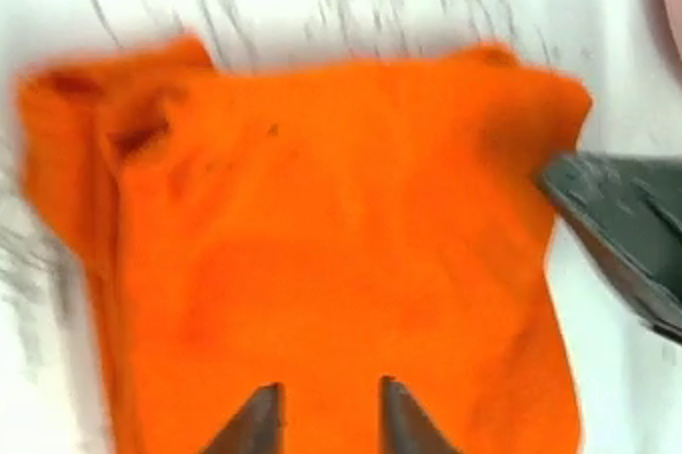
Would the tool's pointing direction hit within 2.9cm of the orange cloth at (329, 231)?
no

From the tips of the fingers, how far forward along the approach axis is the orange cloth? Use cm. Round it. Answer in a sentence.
Looking down the gripper's axis, the fingertips are behind the orange cloth by 10cm.

